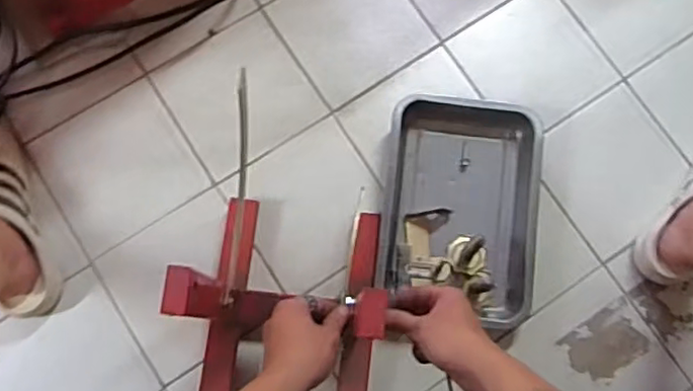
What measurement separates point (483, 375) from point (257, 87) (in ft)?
1.869

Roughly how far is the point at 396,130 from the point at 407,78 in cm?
11.0

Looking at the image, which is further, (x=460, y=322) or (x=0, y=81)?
(x=0, y=81)

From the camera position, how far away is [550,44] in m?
1.031

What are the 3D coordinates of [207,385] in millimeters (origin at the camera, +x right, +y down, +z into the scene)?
(-185, 253, 875)

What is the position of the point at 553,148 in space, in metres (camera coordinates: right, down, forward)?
(0.309, -0.070, 0.962)

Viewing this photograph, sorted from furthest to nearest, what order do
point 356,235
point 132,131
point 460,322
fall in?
point 132,131 → point 356,235 → point 460,322

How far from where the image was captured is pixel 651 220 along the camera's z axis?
0.960 meters

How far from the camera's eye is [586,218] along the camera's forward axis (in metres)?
0.964

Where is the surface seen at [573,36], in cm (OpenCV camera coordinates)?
(36.6, -25.6, 103.9)

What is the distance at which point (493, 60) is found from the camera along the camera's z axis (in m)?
1.012

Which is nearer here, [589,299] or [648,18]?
[589,299]

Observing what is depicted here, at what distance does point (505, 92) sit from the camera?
0.994 metres

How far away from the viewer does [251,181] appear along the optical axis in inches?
37.45

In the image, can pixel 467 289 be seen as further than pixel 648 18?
No

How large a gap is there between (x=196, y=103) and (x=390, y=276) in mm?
389

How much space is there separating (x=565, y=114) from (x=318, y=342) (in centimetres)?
57.9

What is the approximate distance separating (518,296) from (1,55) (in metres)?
0.847

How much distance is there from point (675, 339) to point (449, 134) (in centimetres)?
44.4

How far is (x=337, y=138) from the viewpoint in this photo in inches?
38.29

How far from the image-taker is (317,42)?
1001 mm

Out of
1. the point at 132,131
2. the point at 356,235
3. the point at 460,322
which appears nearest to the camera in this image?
the point at 460,322

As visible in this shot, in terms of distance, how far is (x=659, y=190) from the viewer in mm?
973
